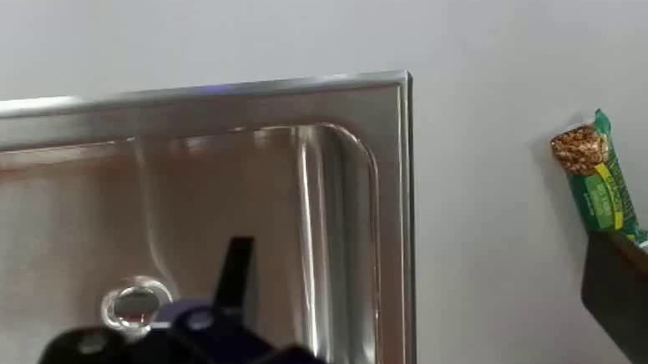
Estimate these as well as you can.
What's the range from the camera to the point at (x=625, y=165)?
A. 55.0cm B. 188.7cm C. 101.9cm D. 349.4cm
A. 55.0cm

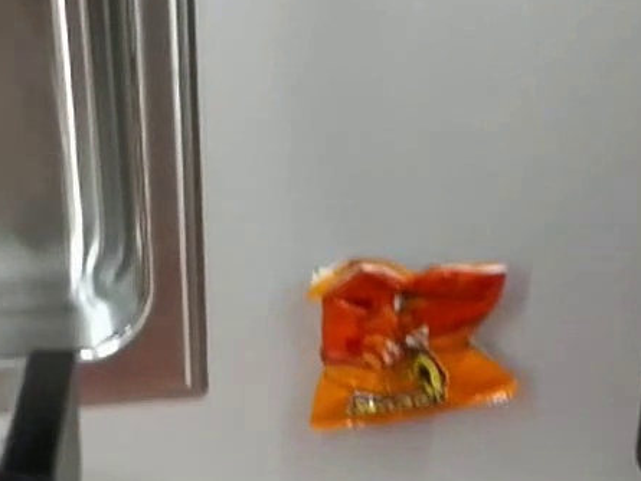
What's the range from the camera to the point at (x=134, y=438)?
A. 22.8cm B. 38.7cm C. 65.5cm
C. 65.5cm

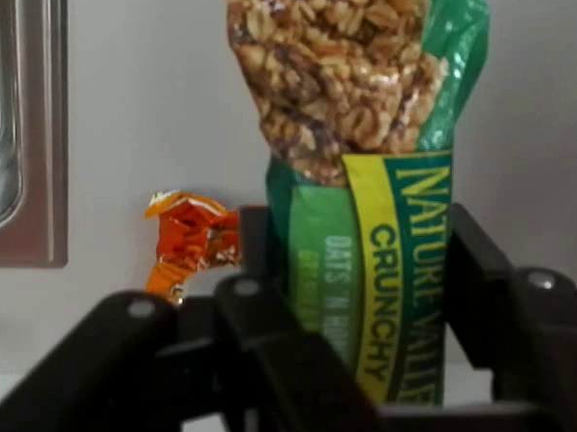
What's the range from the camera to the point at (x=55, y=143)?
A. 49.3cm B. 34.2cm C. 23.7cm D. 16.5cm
A. 49.3cm

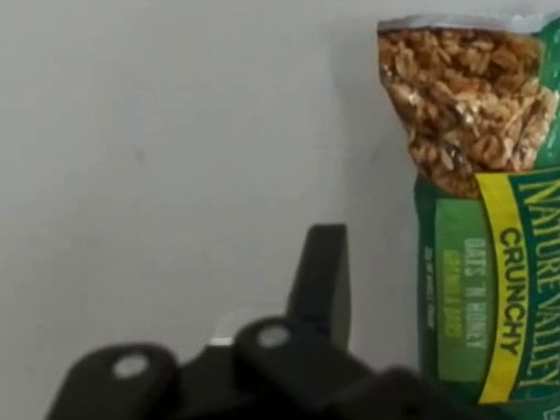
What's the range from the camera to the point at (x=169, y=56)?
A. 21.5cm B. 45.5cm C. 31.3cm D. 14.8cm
A. 21.5cm

